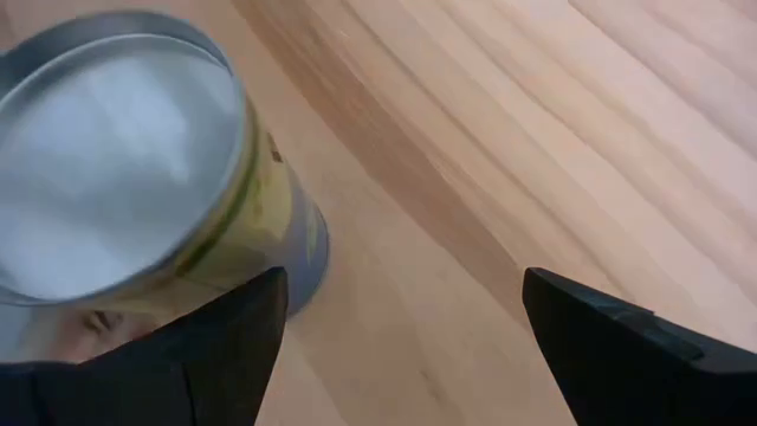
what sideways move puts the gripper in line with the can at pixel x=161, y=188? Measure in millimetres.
52 mm to the left
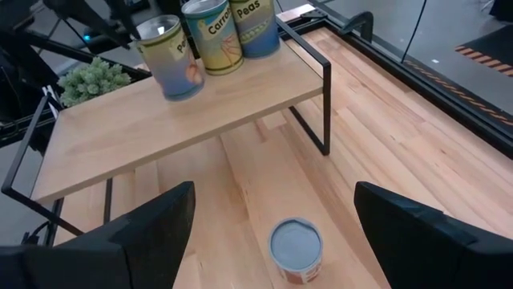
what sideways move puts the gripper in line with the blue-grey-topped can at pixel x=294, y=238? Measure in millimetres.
38 mm to the right
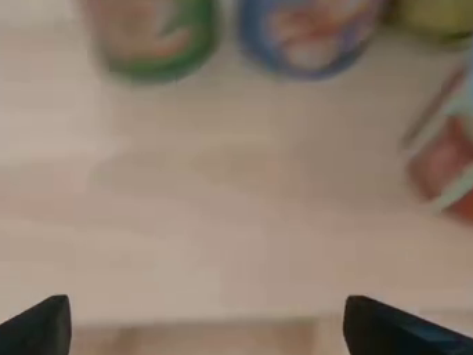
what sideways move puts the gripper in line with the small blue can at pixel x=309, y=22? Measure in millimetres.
44 mm to the right
